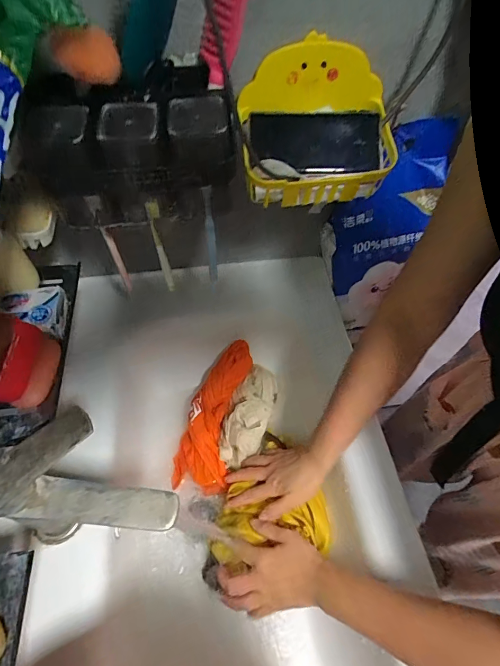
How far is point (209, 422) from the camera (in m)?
0.611
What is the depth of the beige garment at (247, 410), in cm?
63.9
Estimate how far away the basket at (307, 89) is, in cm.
47.3
